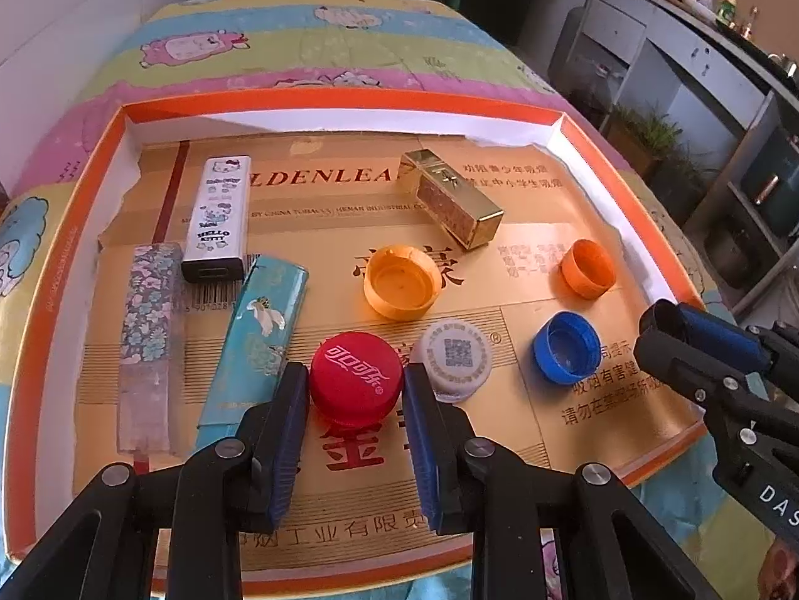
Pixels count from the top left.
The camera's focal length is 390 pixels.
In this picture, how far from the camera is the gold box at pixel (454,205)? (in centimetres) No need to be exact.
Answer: It's about 17 cm away.
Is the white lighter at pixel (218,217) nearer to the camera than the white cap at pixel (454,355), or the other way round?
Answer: The white cap is nearer the lens.
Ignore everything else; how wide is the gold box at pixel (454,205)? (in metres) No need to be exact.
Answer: Looks like 0.03 m.
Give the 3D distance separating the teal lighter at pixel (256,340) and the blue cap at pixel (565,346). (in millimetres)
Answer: My estimate is 127 mm.
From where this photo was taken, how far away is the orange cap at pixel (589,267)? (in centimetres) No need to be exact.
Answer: The camera is 18 cm from the orange cap at pixel (589,267).
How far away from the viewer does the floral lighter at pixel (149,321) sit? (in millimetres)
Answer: I'd say 118 mm.
